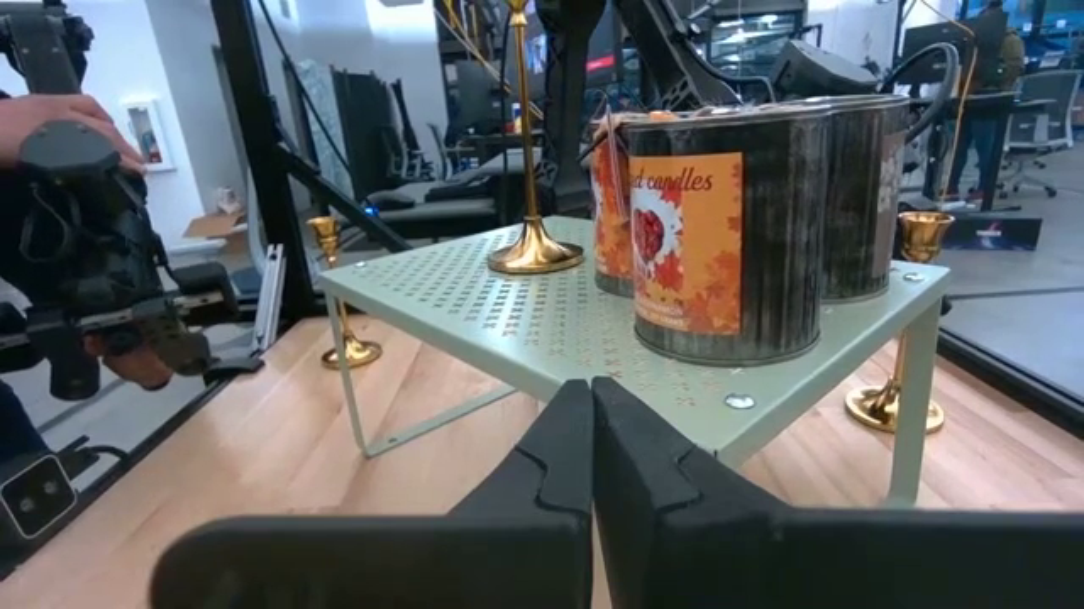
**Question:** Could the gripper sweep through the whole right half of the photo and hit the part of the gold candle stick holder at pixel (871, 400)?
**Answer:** yes

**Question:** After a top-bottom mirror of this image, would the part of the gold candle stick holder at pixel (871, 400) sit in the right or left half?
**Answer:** right

